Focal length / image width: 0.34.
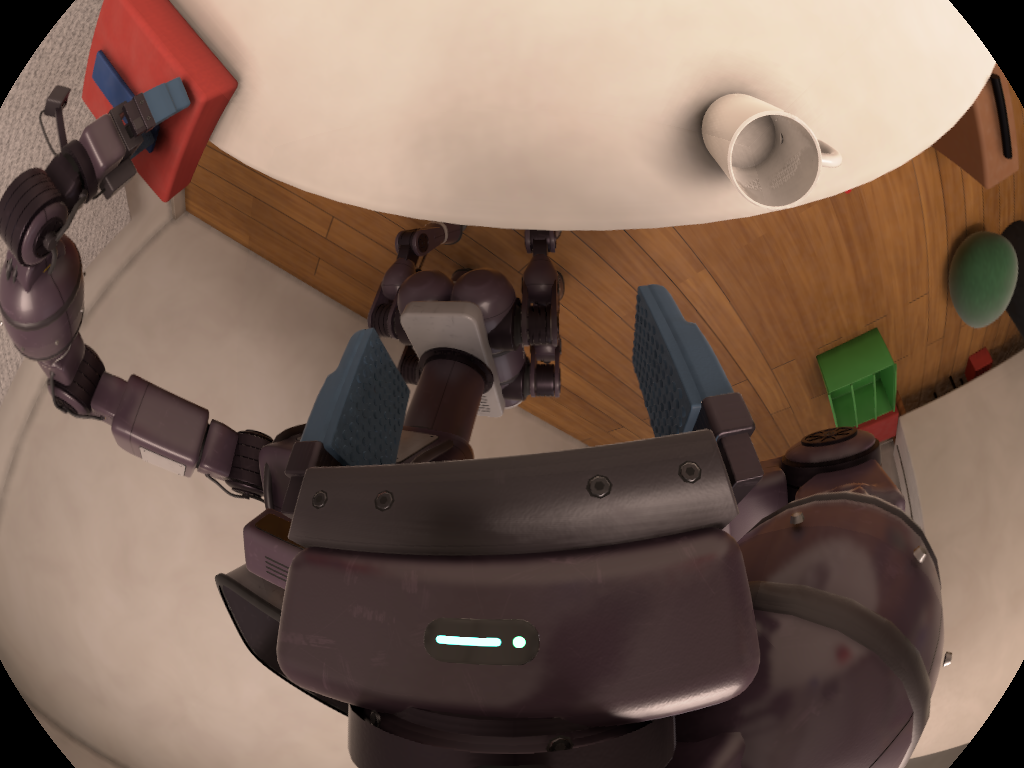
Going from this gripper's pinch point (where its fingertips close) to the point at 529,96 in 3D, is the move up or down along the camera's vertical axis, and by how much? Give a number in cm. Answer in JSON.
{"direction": "up", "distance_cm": 22.8}

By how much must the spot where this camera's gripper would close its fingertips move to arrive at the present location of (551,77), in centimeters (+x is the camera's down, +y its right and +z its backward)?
(-23.6, 3.3, -7.8)

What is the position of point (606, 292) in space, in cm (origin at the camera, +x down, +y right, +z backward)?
(-35.8, 37.0, -130.8)

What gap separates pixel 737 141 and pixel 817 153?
8.7 centimetres

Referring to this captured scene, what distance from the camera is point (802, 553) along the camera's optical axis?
7.1 cm

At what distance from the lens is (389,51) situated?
19.5 centimetres

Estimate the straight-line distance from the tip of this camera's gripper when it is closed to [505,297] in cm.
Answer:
65.1

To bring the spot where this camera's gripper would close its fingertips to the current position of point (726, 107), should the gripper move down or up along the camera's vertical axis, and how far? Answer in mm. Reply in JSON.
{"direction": "up", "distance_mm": 190}

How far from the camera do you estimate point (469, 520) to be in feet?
0.201

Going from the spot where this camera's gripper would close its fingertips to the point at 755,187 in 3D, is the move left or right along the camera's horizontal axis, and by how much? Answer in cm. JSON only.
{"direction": "right", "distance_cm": 19.6}

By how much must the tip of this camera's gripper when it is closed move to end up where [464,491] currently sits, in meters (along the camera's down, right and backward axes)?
(0.036, -0.008, 0.065)

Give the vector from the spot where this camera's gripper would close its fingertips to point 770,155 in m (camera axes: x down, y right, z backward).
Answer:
(-0.186, 0.228, -0.071)

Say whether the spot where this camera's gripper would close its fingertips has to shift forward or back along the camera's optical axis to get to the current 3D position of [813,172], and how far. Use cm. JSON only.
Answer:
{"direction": "forward", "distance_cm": 2.2}

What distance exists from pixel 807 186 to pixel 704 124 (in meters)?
0.098

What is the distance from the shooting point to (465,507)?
0.063 meters

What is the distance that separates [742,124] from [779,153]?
95mm

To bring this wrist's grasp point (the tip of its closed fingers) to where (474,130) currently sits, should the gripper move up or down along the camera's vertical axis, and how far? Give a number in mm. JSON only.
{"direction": "up", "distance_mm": 216}

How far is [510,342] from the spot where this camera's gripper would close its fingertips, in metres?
0.672

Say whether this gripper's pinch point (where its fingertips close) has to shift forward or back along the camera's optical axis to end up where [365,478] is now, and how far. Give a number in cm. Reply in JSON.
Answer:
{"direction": "back", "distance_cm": 5.9}

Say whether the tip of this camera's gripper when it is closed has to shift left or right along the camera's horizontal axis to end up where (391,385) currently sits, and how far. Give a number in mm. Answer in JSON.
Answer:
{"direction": "left", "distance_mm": 46}
